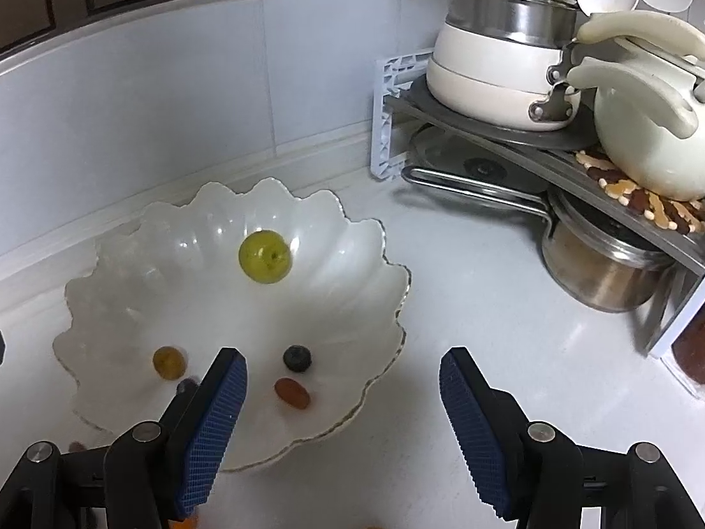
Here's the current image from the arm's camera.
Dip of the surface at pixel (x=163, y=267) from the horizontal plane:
45°
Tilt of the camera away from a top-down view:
46°
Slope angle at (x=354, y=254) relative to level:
54°
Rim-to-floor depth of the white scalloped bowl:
6 cm
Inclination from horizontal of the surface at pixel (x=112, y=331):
49°
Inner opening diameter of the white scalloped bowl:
26 cm
